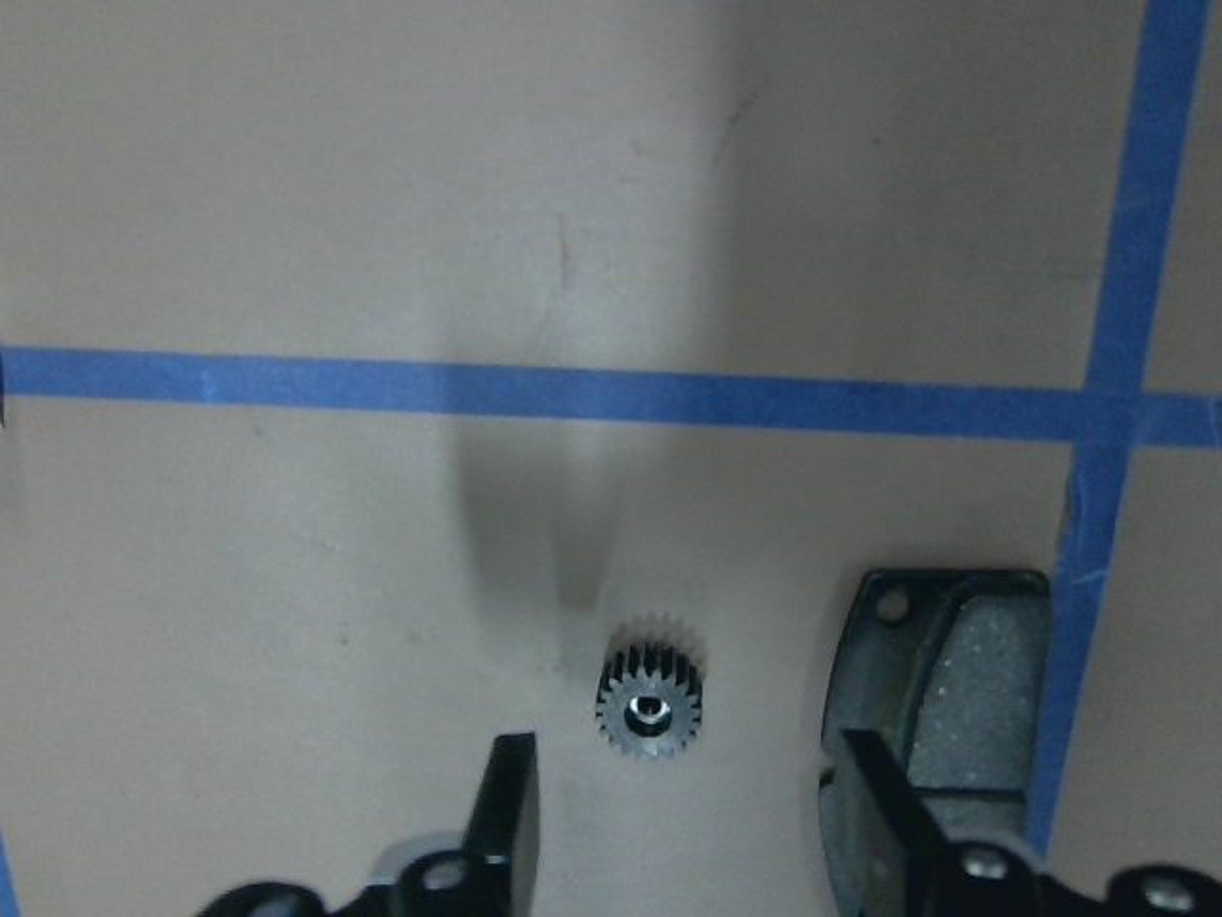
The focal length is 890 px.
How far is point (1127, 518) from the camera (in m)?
0.167
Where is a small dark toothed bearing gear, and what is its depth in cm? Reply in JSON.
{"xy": [646, 705], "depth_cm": 18.2}
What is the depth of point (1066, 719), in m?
0.181
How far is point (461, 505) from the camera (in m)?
0.177
